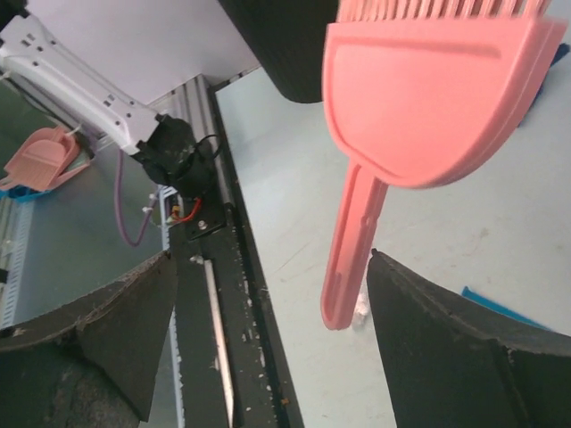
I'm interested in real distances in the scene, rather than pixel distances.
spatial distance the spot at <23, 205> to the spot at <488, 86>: 39.8 inches
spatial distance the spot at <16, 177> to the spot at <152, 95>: 13.6 inches
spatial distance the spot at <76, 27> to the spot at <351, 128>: 29.8 inches
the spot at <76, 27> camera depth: 27.3 inches
